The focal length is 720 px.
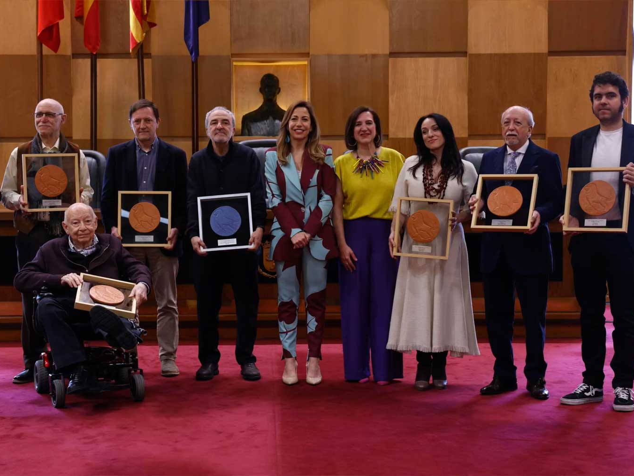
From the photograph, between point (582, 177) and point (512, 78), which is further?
point (512, 78)

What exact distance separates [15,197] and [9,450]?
5.04 ft

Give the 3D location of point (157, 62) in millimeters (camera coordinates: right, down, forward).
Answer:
(-1490, -1643, 6682)

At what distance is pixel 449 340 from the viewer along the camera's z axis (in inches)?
145

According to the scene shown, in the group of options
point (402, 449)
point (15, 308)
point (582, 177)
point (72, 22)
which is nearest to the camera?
point (402, 449)

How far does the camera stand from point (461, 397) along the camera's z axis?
359 centimetres

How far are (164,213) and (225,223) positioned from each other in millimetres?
365

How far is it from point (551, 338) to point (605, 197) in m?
2.25

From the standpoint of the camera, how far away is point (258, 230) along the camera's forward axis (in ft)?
12.6

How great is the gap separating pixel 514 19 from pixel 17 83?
4.65m

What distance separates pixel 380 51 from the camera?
22.2ft

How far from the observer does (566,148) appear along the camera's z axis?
22.6ft

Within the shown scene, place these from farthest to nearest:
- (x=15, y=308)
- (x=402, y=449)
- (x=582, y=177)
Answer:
1. (x=15, y=308)
2. (x=582, y=177)
3. (x=402, y=449)

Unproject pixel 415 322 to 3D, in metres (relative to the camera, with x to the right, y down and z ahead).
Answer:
(0.50, 0.42, 3.66)

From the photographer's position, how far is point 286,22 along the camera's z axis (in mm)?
6701

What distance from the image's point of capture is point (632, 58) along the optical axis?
23.6ft

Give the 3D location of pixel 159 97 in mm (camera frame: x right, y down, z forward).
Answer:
(-1474, -1311, 6691)

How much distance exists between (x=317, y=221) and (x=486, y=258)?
0.87 metres

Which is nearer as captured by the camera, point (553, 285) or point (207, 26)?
point (553, 285)

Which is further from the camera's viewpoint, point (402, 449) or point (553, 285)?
point (553, 285)

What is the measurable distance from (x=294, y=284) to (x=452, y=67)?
376 cm

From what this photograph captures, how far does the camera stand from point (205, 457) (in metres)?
2.63

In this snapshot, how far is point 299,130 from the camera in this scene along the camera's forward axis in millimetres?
3759
